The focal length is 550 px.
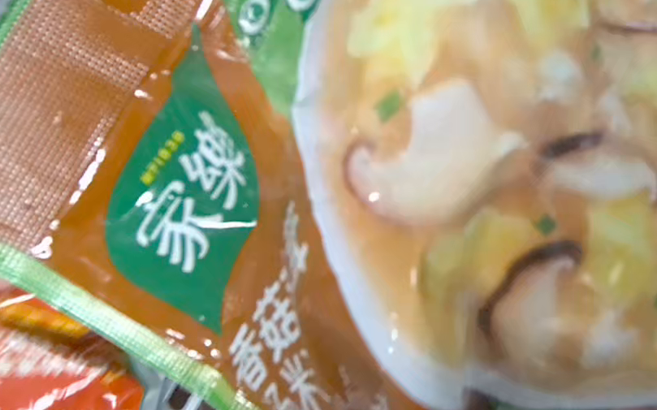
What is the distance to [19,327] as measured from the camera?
18.2 centimetres

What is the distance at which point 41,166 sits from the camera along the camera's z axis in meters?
0.110

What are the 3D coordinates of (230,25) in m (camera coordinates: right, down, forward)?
(-0.016, -0.029, 0.099)

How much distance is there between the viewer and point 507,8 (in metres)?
0.085

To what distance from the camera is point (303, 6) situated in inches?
3.63

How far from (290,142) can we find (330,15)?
0.021 meters

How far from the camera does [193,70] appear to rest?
102 mm

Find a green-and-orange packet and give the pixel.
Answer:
(347,75)

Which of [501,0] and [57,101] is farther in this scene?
[57,101]

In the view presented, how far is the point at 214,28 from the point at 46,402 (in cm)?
13.0

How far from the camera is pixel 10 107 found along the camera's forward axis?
0.361 ft

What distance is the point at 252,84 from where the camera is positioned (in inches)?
3.86

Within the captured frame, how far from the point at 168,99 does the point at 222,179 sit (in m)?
0.017

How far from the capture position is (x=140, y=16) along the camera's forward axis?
0.103 metres

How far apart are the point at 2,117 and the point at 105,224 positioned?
26mm

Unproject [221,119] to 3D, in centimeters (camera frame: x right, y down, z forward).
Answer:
(-1.8, -1.4, 10.2)
